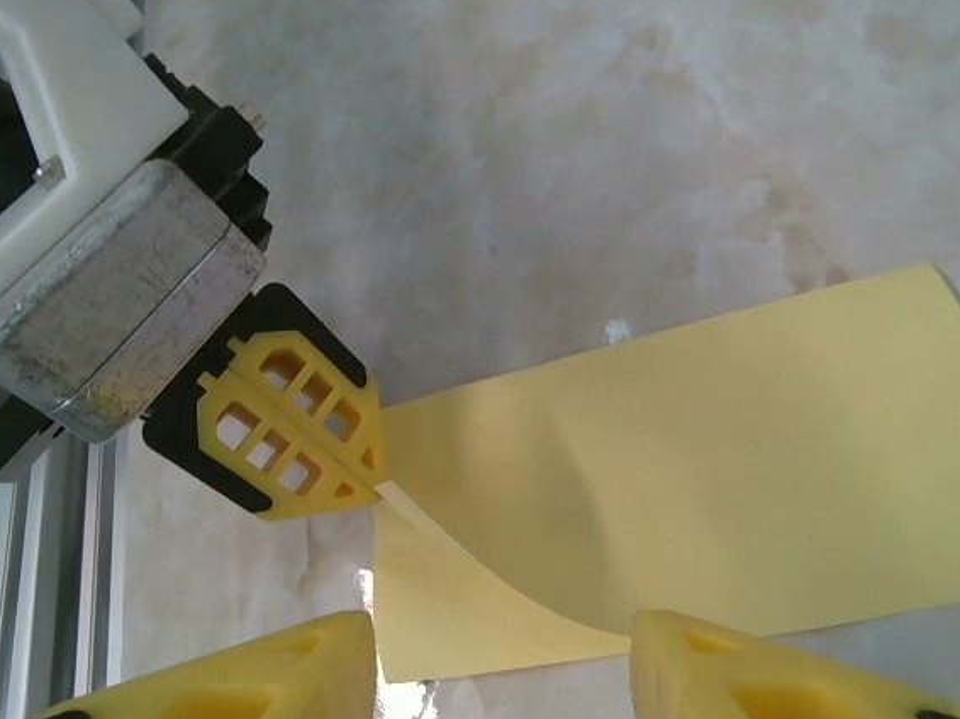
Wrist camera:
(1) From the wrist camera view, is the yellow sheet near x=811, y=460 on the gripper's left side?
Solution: Nope
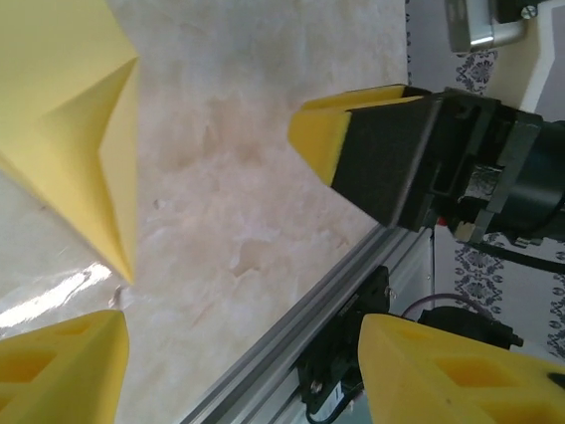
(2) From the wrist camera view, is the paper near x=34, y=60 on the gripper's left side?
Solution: Yep
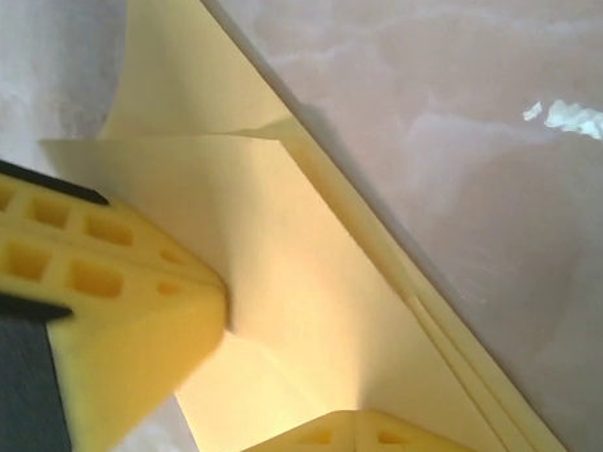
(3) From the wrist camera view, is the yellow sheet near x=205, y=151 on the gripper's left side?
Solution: Yep
